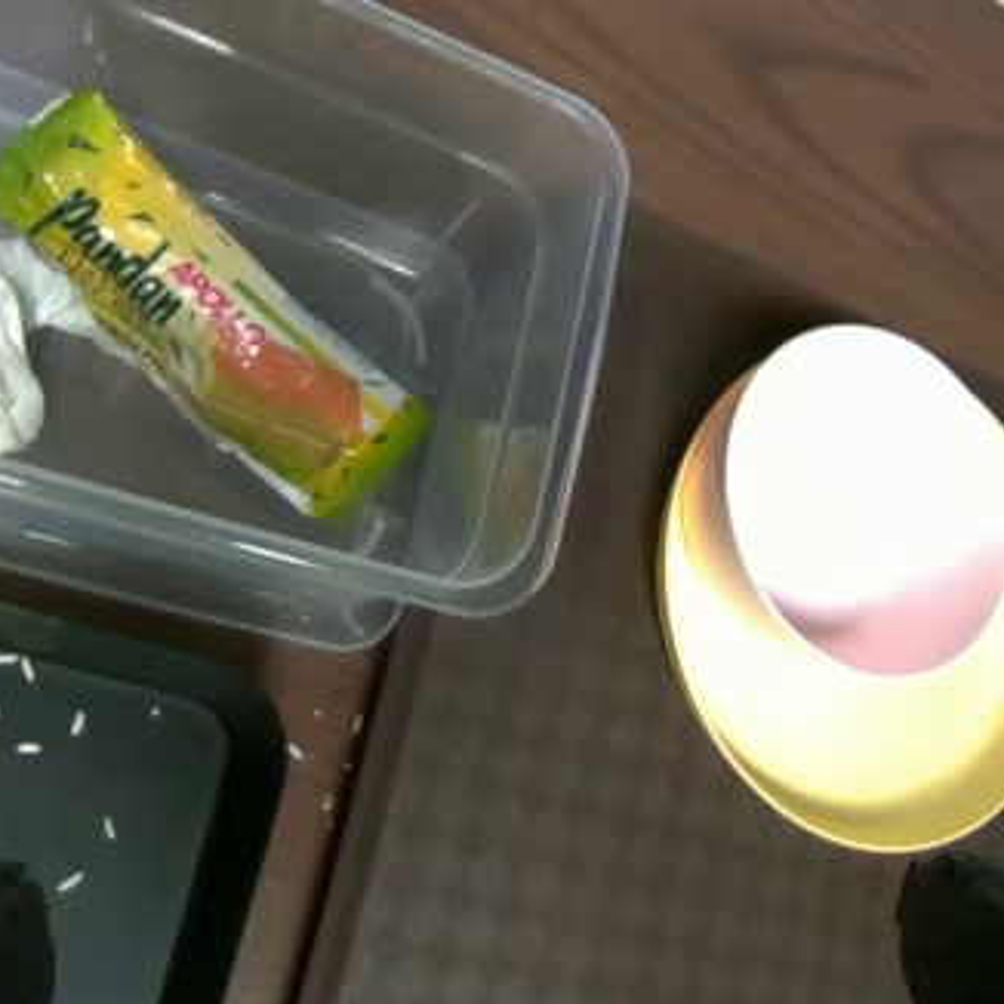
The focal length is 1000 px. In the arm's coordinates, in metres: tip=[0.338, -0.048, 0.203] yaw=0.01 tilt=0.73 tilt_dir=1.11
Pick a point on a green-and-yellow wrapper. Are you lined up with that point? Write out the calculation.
Green-and-yellow wrapper: at (266, 380)
Spot straight below the gripper: (188, 793)
Gap right in the image ~ 0.013 m
Gap up in the image ~ 0.120 m
Image right, in the arm's axes = (cos(yaw), sin(yaw)) = (cos(0.01), sin(0.01)) = (1.000, 0.010)
Image up, in the arm's axes = (-sin(yaw), cos(yaw)) = (-0.010, 1.000)
Move = gap right * image right + gap up * image up = 0.013 * (1.000, 0.010) + 0.120 * (-0.010, 1.000) = (0.012, 0.120) m
Goal = tip + move = (0.338, -0.048) + (0.012, 0.120) = (0.350, 0.072) m
Length of the move = sqrt(0.012**2 + 0.120**2) = 0.121 m
Lined up (within 0.02 m)? 0.121 >= 0.02, so no
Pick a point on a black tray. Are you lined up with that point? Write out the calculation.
Black tray: at (170, 768)
Spot straight below the gripper: (188, 793)
Gap right in the image ~ -0.006 m
Gap up in the image ~ 0.007 m
Image right, in the arm's axes = (cos(yaw), sin(yaw)) = (cos(0.01), sin(0.01)) = (1.000, 0.010)
Image up, in the arm's axes = (-sin(yaw), cos(yaw)) = (-0.010, 1.000)
Move = gap right * image right + gap up * image up = -0.006 * (1.000, 0.010) + 0.007 * (-0.010, 1.000) = (-0.006, 0.007) m
Goal = tip + move = (0.338, -0.048) + (-0.006, 0.007) = (0.332, -0.041) m
Length of the move = sqrt((-0.006)**2 + 0.007**2) = 0.009 m
Lined up (within 0.02 m)? 0.009 < 0.02, so yes
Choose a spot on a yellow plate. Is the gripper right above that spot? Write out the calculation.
Yellow plate: at (882, 756)
Spot straight below the gripper: (188, 793)
Gap right in the image ~ 0.248 m
Gap up in the image ~ 0.011 m
Image right, in the arm's axes = (cos(yaw), sin(yaw)) = (cos(0.01), sin(0.01)) = (1.000, 0.010)
Image up, in the arm's axes = (-sin(yaw), cos(yaw)) = (-0.010, 1.000)
Move = gap right * image right + gap up * image up = 0.248 * (1.000, 0.010) + 0.011 * (-0.010, 1.000) = (0.248, 0.013) m
Goal = tip + move = (0.338, -0.048) + (0.248, 0.013) = (0.586, -0.035) m
Length of the move = sqrt(0.248**2 + 0.013**2) = 0.248 m
Lined up (within 0.02 m)? 0.248 >= 0.02, so no
